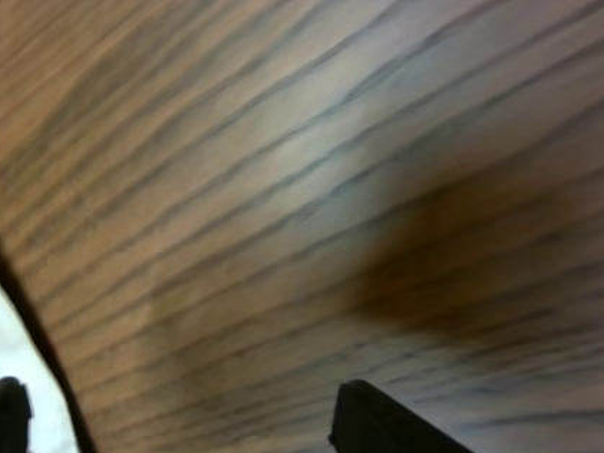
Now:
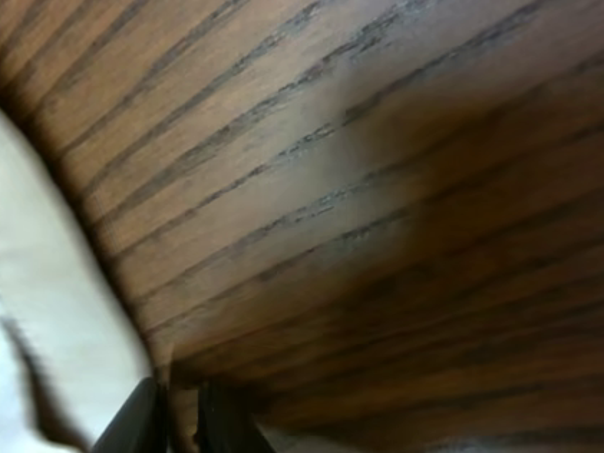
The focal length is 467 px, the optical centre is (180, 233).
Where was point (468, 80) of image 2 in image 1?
[364, 244]
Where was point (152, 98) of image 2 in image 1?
[167, 229]
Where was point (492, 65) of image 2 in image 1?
[377, 237]
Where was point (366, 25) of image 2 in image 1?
[304, 203]
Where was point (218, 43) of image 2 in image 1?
[212, 201]
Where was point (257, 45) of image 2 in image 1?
[237, 205]
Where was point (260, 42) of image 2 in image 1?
[239, 204]
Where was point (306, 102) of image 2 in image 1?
[268, 245]
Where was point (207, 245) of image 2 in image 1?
[201, 330]
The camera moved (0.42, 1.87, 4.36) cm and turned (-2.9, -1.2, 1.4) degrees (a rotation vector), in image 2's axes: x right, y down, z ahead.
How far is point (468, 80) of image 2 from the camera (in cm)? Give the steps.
In image 1: (364, 244)
Lens distortion: small
With the camera's turn undone = (364, 244) rotated by (2.9, 1.2, -1.4) degrees = (375, 216)
Parallax in y = 216 - 80 = 136 px
Pixels from centre = 216 - 233 = -17 px
Depth = (focal length * move down - pixels from centre * move ahead) / parallax = (467 * 1.87 - (-17) * 4.36) / 136 = (873.29 - (-74.12)) / 136 = 947.41 / 136 = 7.0 cm
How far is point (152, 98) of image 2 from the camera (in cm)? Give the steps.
In image 1: (167, 229)
Lens distortion: small
With the camera's turn undone = (167, 229) rotated by (2.9, 1.2, -1.4) degrees = (176, 206)
Parallax in y = 206 - 98 = 108 px
Pixels from centre = 206 - 233 = -27 px
Depth = (focal length * move down - pixels from centre * move ahead) / parallax = (467 * 1.87 - (-27) * 4.36) / 108 = (873.29 - (-117.72)) / 108 = 991.01 / 108 = 9.2 cm
